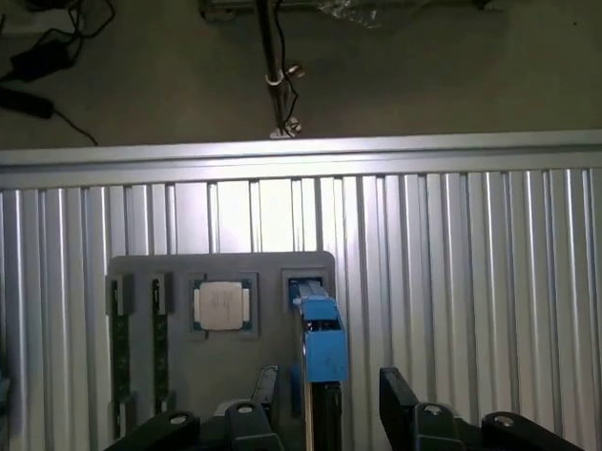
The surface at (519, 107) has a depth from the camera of 4 ft.
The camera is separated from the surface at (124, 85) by 4 ft.
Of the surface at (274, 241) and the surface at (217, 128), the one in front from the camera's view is the surface at (274, 241).
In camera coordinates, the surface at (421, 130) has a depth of 4 ft.
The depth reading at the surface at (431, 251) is 1 ft.
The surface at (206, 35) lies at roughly 4 ft from the camera.
